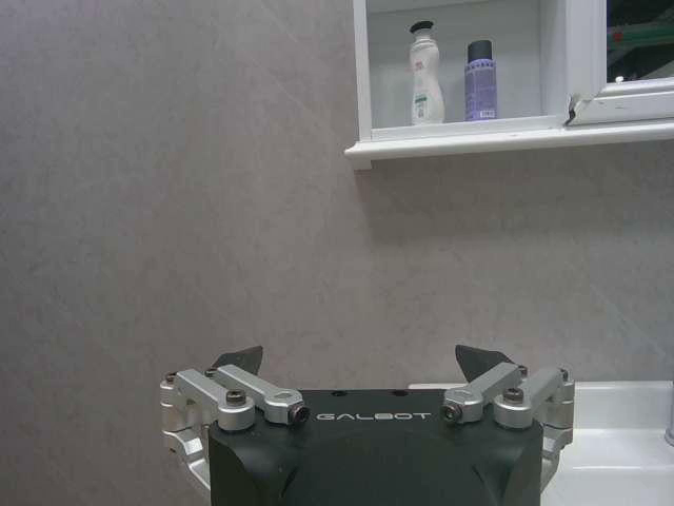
point (x=502, y=120) depth from viewpoint: 55 centimetres
point (x=42, y=423) to point (x=160, y=119) straight line: 63 centimetres
point (x=55, y=267) depth value: 77 centimetres
line length point (x=55, y=267) to point (x=56, y=45): 40 centimetres
point (x=416, y=229) range from camera: 68 centimetres
depth of point (x=60, y=160): 75 centimetres
